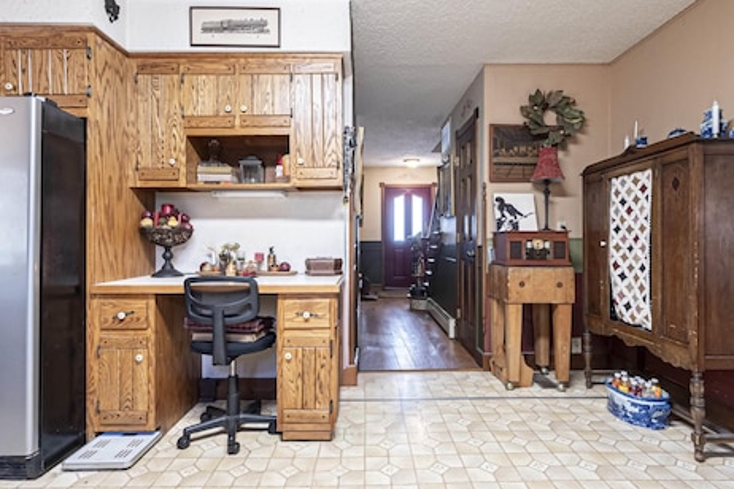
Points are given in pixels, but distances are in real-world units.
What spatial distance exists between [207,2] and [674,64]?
3.17 meters

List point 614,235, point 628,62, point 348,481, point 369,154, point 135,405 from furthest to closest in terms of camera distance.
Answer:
point 369,154
point 628,62
point 614,235
point 135,405
point 348,481

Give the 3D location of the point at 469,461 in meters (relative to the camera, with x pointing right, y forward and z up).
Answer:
(0.51, 2.23, -1.07)

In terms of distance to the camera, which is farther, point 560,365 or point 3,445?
point 560,365

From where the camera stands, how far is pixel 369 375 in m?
3.67

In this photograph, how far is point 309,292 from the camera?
2473mm

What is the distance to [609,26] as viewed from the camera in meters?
3.15

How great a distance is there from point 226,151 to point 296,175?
2.28ft

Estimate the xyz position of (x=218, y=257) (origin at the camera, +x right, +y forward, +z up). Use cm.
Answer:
(-103, 310, -9)

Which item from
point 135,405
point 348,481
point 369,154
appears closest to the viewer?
point 348,481

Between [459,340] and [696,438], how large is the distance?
2.70 m

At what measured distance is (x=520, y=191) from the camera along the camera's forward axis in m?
3.85

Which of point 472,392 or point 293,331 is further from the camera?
point 472,392

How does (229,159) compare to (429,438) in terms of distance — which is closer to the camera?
(429,438)

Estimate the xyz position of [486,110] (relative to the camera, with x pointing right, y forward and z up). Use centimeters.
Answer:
(105, 388, 118)

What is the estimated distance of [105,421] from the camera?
2.46 meters

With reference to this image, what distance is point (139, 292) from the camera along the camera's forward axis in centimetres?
246

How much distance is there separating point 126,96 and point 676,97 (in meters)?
3.66

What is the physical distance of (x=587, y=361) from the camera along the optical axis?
334cm

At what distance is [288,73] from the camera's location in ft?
9.39

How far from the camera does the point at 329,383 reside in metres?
2.47

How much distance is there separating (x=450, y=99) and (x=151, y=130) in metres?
3.23

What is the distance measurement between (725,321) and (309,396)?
2183mm
